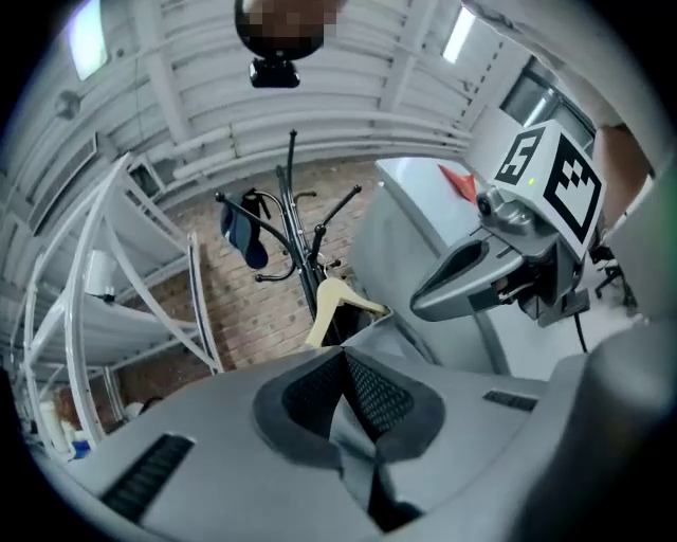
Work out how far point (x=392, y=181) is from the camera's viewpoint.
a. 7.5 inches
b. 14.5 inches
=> b
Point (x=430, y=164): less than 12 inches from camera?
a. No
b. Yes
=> a
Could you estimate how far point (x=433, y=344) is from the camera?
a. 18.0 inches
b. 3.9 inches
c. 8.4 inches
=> a
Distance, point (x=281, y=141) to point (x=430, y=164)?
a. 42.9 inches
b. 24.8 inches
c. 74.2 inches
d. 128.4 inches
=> a
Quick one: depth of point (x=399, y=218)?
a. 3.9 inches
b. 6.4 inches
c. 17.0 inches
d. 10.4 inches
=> c
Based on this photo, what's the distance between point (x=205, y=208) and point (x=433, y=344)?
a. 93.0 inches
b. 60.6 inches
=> b
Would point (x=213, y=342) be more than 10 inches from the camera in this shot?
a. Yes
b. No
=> a
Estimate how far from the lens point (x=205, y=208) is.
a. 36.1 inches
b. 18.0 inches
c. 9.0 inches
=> a
